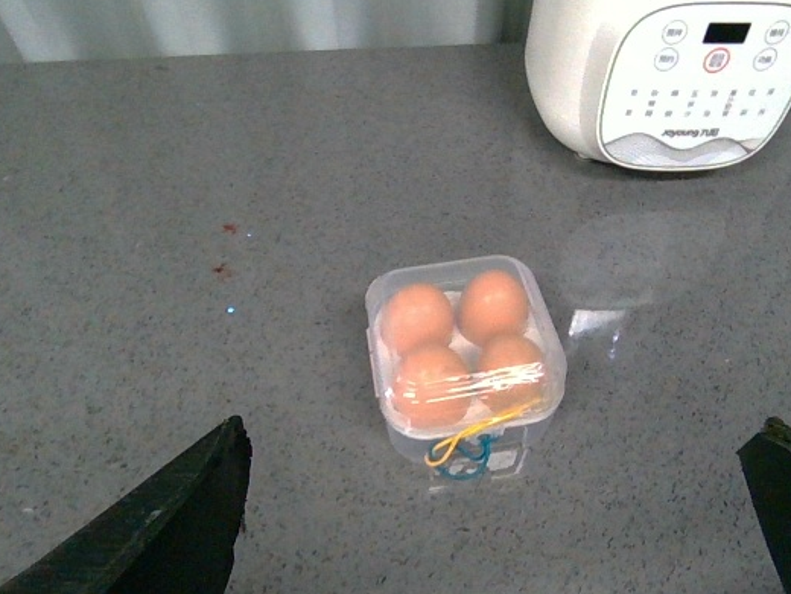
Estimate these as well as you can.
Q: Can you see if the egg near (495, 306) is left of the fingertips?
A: No
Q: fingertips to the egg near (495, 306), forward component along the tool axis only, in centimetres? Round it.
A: 22 cm more.
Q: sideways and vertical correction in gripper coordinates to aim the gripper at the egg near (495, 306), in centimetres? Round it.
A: It's 2 cm right and 10 cm down in the gripper's frame.
